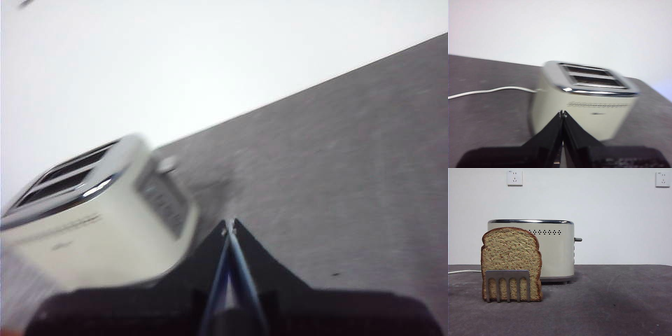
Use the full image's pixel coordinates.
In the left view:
1. Would the hand remain short of the toaster seen at (92, 224) following a 40 cm forward move along its axis?
[A] No
[B] Yes
[A]
2. Is the toaster seen at (92, 224) right of the gripper or left of it?
[A] right
[B] left
[B]
